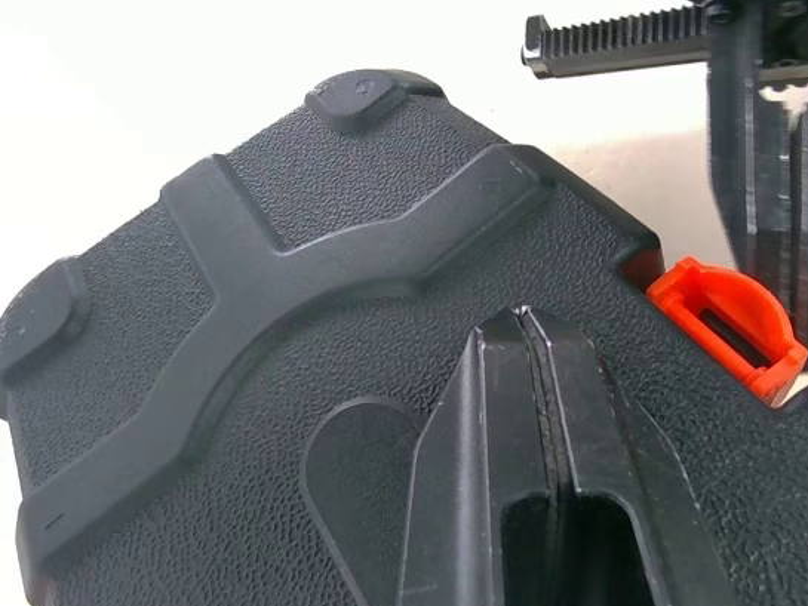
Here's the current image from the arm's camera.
If this photo were cropped to just its right half, would most of the latch survive the crop?
=> yes
Suppose a robot must pull the latch, not push it, so it ends up further off-centre in the image. Which side of the latch should the gripper hold, left or right?
=> right
